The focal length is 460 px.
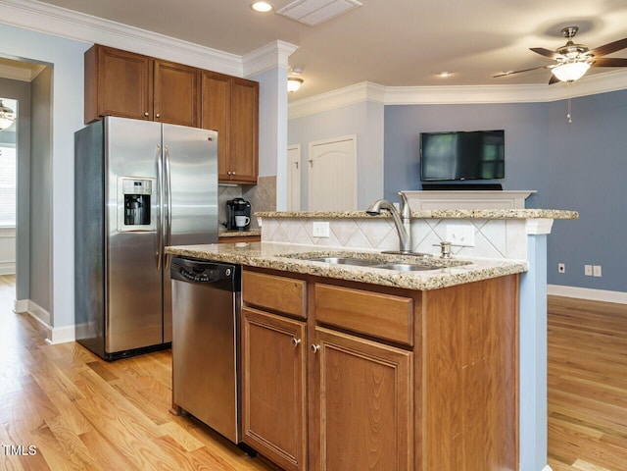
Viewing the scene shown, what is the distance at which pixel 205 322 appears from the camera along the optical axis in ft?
6.74

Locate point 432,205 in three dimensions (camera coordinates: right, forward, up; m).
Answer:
(1.56, 5.96, 0.39)

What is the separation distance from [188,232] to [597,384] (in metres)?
2.98

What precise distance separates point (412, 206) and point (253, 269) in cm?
451

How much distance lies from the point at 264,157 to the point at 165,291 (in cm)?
171

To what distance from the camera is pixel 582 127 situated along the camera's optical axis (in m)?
5.47

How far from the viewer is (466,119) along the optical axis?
19.6 feet

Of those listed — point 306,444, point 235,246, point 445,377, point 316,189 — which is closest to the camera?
point 445,377

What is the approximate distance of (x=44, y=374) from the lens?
2.94m

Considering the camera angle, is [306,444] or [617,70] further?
[617,70]

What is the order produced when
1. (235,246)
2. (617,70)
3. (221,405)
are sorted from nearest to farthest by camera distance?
(221,405)
(235,246)
(617,70)

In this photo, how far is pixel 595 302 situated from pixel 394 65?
3524 mm

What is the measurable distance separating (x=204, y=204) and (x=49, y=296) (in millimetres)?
1593

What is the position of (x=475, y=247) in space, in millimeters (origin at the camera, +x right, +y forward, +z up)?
(619, 1739, -47)

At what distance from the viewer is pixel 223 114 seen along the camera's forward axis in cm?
428

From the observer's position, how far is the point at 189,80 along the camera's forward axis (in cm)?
404

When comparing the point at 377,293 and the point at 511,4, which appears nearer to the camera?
the point at 377,293

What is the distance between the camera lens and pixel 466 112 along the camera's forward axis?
19.6 ft

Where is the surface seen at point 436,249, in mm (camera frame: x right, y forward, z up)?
(500, 1855, -58)

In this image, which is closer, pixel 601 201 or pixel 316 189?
pixel 601 201

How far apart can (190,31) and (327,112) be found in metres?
2.54

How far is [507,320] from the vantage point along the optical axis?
1617 millimetres

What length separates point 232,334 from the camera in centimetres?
191
